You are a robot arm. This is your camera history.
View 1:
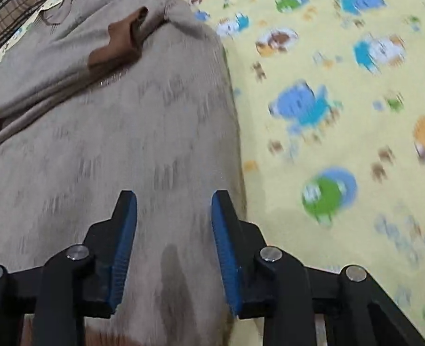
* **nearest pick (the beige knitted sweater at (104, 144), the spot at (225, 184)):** The spot at (225, 184)
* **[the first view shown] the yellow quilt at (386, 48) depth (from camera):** 5.6 inches
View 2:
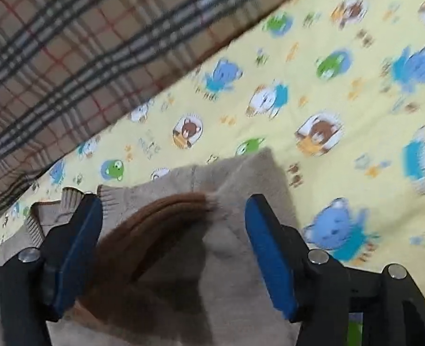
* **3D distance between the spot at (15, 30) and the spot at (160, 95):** 6.7 inches
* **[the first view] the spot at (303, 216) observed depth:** 5.3 inches
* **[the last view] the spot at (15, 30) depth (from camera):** 8.5 inches
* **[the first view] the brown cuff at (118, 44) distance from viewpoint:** 11.2 inches
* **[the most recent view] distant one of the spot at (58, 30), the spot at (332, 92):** The spot at (58, 30)
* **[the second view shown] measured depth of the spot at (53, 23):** 8.7 inches
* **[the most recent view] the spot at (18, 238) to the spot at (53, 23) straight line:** 11.4 inches
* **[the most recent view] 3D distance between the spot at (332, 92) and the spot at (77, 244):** 6.6 inches
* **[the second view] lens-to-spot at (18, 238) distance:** 13.2 inches
